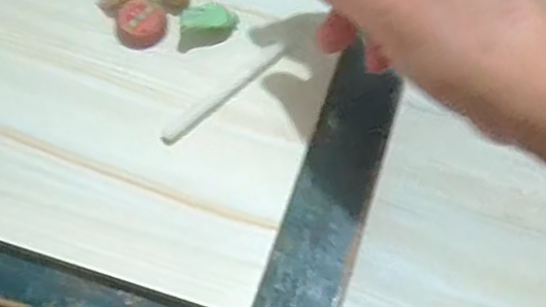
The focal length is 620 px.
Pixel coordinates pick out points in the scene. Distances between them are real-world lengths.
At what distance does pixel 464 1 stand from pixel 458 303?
27.96 inches

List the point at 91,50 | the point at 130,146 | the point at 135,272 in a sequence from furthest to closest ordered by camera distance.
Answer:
the point at 91,50 > the point at 130,146 > the point at 135,272

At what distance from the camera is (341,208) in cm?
29.5

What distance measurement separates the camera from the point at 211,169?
29.2cm

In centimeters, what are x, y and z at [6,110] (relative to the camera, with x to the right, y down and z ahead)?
(-13.0, -2.0, 31.2)

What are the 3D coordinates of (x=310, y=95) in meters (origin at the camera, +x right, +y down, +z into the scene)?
(0.018, -0.028, 0.310)

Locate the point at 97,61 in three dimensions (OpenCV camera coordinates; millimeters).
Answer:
(-89, -46, 325)

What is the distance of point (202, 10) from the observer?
0.313 m

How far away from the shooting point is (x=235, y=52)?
32.2 centimetres

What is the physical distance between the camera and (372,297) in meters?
0.848

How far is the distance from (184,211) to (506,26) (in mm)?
156

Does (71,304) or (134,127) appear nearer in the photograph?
(71,304)

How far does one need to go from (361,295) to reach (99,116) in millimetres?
616

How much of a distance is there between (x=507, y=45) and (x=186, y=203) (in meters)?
0.152

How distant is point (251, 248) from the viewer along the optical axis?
0.273 meters

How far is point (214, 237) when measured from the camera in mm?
277

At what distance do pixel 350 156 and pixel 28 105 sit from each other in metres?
0.160

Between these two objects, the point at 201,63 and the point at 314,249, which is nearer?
the point at 314,249

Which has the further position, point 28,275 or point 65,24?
point 65,24

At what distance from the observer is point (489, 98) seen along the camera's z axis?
20.9 centimetres

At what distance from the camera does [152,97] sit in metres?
0.312

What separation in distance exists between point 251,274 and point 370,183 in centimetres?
7.7

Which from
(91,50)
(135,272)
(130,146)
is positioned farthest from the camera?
(91,50)
